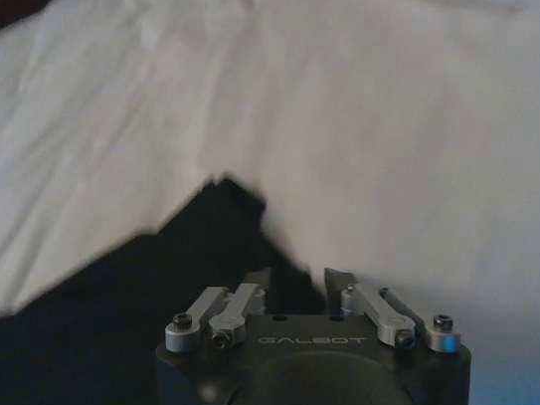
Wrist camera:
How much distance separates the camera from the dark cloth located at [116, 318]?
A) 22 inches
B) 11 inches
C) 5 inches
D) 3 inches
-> B
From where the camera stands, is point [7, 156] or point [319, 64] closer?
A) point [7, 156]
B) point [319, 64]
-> B
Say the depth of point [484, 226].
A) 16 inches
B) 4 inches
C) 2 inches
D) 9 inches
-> D
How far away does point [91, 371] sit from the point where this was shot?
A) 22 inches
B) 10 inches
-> B
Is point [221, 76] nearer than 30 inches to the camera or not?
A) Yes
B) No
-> A
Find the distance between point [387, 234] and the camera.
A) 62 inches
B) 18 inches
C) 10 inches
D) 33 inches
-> C
